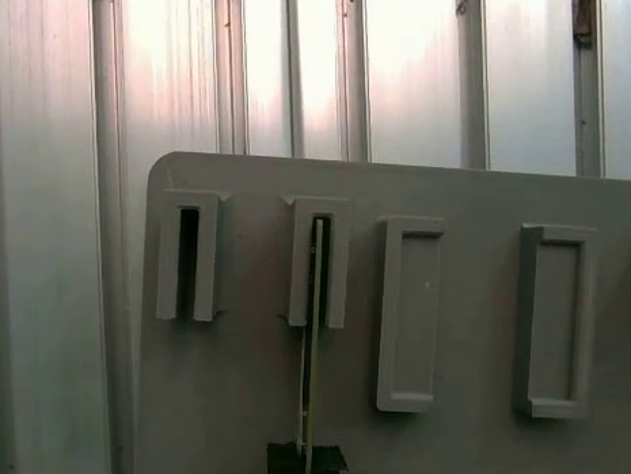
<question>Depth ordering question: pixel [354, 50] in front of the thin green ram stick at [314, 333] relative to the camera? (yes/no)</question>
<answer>No.</answer>
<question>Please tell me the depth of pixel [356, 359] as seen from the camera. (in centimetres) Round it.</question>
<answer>17cm.</answer>
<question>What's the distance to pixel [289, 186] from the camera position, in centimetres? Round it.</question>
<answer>17cm.</answer>
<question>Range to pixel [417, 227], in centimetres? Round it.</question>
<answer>16cm.</answer>
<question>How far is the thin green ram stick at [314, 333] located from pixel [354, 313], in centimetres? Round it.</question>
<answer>2cm.</answer>
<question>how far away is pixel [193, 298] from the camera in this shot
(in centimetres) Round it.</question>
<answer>16cm.</answer>
